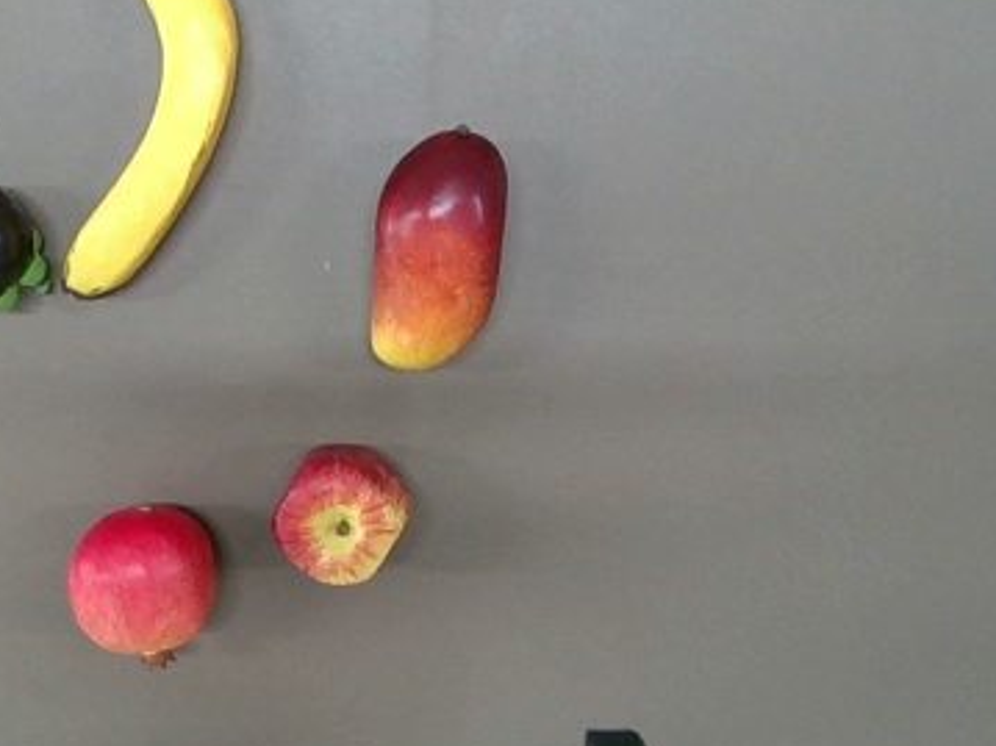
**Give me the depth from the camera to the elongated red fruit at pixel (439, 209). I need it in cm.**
About 51.1cm

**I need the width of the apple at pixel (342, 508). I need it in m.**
About 0.059m

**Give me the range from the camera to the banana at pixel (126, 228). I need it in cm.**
About 53.8cm

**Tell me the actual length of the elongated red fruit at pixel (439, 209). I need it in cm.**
About 11.5cm

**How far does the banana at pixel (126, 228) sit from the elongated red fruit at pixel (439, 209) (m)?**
About 0.157m

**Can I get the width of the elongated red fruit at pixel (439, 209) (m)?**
About 0.060m

